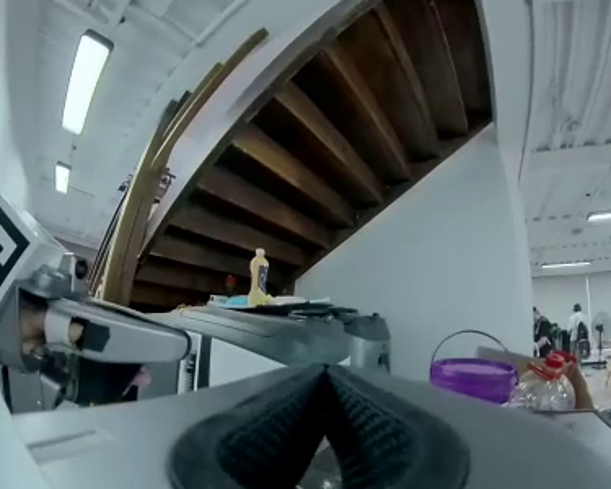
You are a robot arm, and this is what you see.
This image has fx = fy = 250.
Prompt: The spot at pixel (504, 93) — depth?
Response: About 104 cm.

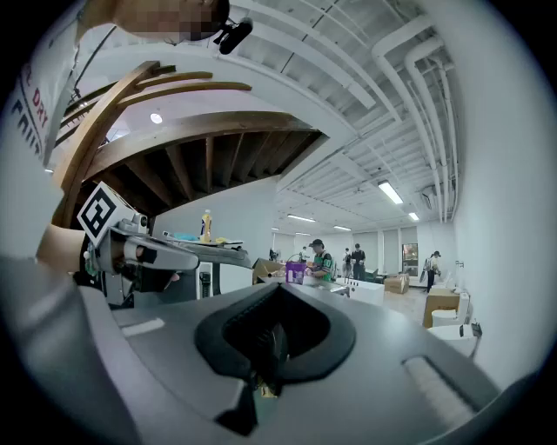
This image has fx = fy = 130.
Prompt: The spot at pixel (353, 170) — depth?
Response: About 191 cm.

